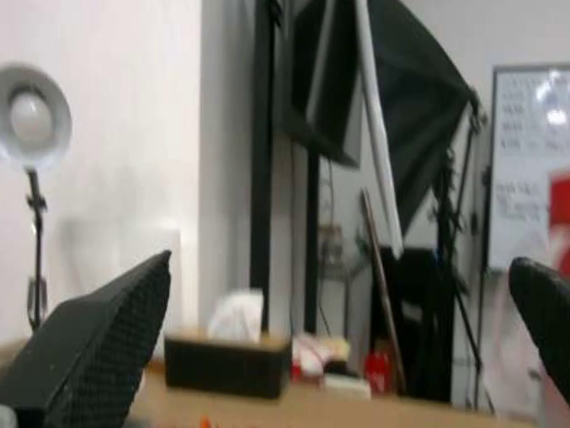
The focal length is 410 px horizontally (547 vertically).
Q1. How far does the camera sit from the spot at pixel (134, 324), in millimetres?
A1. ~99 millimetres

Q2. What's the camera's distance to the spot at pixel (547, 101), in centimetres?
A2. ~225.0 centimetres

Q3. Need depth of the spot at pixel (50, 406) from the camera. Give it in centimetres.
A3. ~7.0 centimetres

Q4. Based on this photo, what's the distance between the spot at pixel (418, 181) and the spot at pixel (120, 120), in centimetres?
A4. ~87.6 centimetres

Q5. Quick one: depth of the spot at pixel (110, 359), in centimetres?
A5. ~8.7 centimetres

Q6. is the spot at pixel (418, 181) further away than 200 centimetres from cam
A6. no

